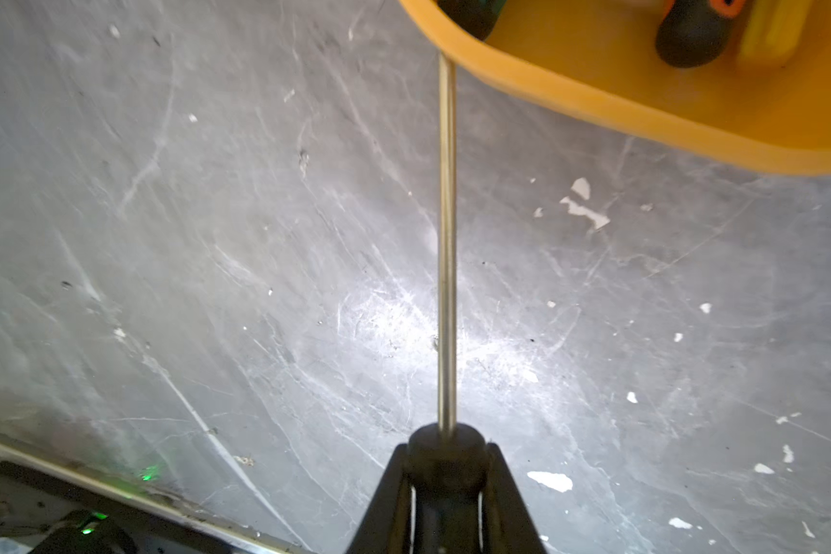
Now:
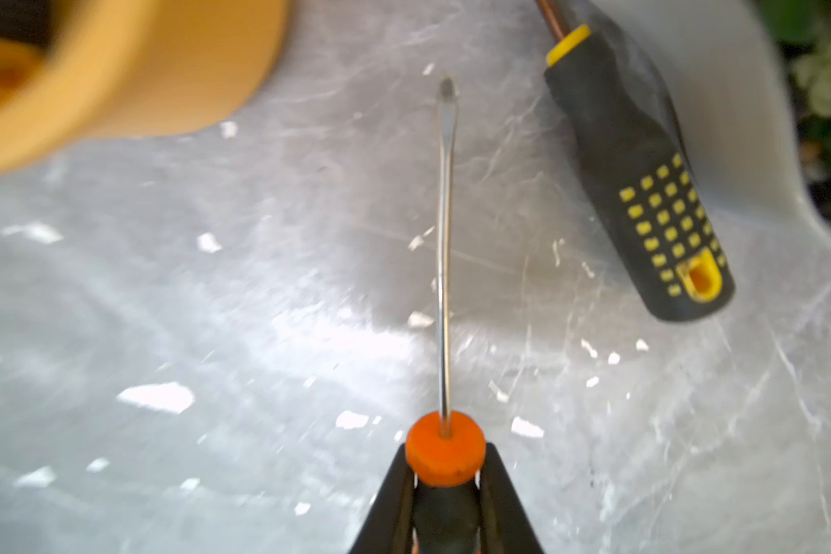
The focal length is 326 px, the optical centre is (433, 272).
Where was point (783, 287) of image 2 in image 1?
out of view
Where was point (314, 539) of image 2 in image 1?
out of view
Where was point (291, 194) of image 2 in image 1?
[704, 376]
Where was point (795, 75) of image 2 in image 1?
out of view
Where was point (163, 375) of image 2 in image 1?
[561, 468]
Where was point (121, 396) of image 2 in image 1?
[528, 475]
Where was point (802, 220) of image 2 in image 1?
out of view
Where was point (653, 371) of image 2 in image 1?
out of view
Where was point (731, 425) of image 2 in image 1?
out of view
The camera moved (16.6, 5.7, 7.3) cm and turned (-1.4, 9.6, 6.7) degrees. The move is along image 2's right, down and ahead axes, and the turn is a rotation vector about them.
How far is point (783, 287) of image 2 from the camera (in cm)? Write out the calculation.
Same point in image 1: out of view, so can't triangulate
Depth by eye ≈ 14.0 cm
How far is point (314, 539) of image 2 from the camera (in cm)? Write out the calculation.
Same point in image 1: out of view, so can't triangulate
Depth by eye ≈ 16.7 cm
